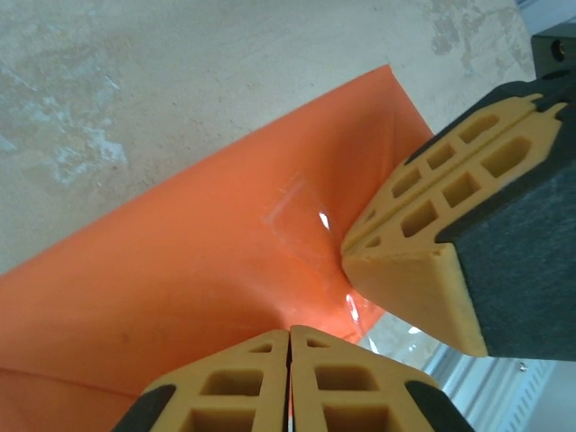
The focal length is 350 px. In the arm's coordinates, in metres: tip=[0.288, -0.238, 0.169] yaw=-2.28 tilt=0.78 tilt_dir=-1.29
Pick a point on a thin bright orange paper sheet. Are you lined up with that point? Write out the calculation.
Thin bright orange paper sheet: pixel (222, 256)
Going straight down, the gripper lands at: (173, 302)
Offset right in the image ≈ -0.020 m (as if seen from straight overhead; perspective puts the point's pixel right of the landing spot)
Offset up in the image ≈ 0.022 m
Image right, in the arm's axes = (cos(yaw), sin(yaw)) = (cos(-2.28), sin(-2.28)) = (-0.651, -0.759)
Image up, in the arm's axes = (-sin(yaw), cos(yaw)) = (0.759, -0.651)
Move = offset right × image right + offset up × image up = -0.020 × (-0.651, -0.759) + 0.022 × (0.759, -0.651) = (0.030, 0.001) m
Goal = tip + move = (0.288, -0.238) + (0.030, 0.001) = (0.318, -0.237) m
Length of the move = √(0.030² + 0.001²) = 0.030 m
Lined up (within 0.02 m)? 0.030 ≥ 0.02, so no
